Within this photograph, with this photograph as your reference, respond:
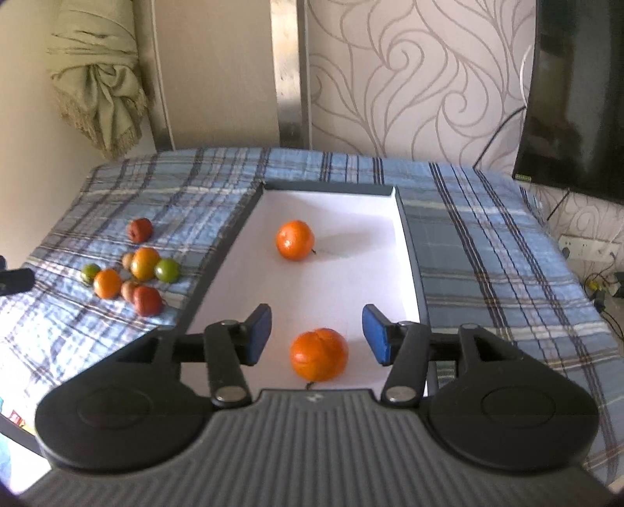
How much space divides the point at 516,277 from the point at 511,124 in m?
0.437

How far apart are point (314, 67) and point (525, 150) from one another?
0.468 m

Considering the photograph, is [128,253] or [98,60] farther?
[98,60]

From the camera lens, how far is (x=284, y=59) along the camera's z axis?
47.2 centimetres

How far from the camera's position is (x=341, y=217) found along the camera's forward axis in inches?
13.79

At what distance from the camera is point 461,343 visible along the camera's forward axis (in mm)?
75

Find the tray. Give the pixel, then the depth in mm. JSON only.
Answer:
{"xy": [410, 249], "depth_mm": 258}

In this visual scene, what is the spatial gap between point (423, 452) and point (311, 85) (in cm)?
62.8

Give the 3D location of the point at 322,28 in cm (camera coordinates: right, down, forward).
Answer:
(1.2, -42.4, 46.9)

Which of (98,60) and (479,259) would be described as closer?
(479,259)

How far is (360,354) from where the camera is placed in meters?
0.207

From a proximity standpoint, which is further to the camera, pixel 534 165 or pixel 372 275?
pixel 534 165

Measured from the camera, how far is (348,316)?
0.239 meters

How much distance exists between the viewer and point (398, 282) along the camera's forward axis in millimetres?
265

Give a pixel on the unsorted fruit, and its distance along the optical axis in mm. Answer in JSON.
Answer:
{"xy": [133, 270], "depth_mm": 271}

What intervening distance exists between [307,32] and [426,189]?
0.393m

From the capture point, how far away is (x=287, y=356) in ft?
0.680

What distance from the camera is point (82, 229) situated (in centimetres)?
37.2

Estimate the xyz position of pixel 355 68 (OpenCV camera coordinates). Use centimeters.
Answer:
(7.9, -34.9, 51.4)
